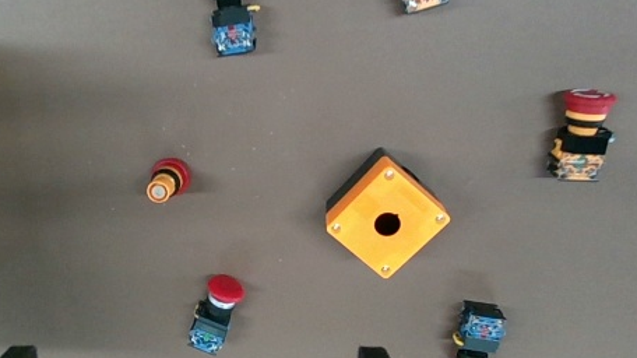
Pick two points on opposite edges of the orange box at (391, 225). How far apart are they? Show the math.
Real size ≈ 8.6 cm
Endpoints: (347, 181), (417, 251)
Size in the image = √((417 − 347)² + (251 − 181)²) = 99 px
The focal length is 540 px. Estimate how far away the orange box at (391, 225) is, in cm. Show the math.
Distance from the camera = focal length × real size ÷ size in the image = 540 × 8.6 ÷ 99 = 46.9 cm
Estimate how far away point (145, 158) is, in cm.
53.4
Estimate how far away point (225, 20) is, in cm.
45.4
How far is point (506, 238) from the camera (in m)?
0.511
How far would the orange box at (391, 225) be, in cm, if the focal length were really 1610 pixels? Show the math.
Distance from the camera = focal length × real size ÷ size in the image = 1610 × 8.6 ÷ 99 = 139.9 cm
